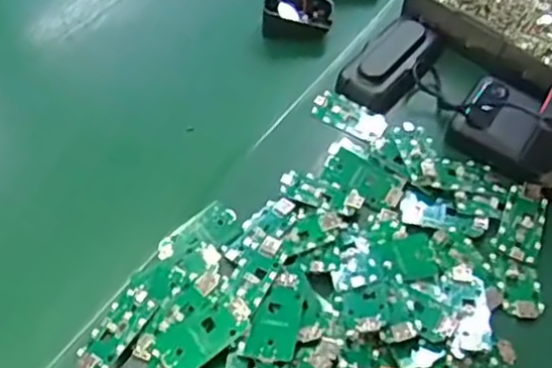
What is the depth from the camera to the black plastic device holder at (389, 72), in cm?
61.0
